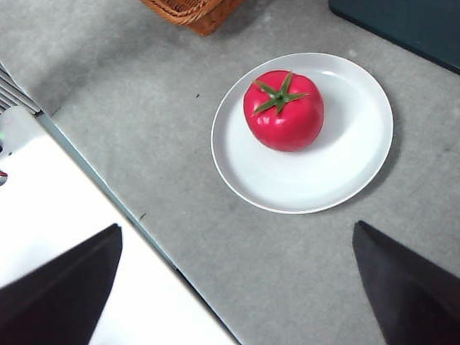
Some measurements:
- Which direction, left or right, aligns the end effector with the tomato at pixel (284, 102)?
- Right.
- if the hand moves 100 millimetres straight ahead, does it still fall short of the white round plate at pixel (309, 180)
- Yes.
- I want to know how far the tomato at pixel (284, 102) is from the camera. No need to be exact.
- 345 millimetres.
- quick check: the white round plate at pixel (309, 180) left or right of the tool tip
- Right.
